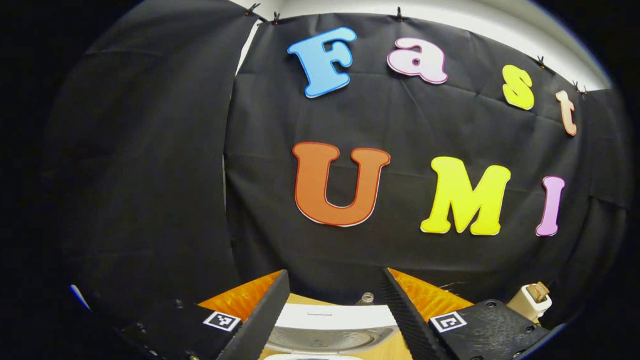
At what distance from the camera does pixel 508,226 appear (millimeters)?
about 472 mm
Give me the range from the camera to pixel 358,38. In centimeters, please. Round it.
about 55 cm
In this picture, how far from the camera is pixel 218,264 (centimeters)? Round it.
about 63 cm
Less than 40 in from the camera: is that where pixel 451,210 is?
yes
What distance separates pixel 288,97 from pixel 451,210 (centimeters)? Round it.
about 70 cm
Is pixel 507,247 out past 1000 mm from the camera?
no
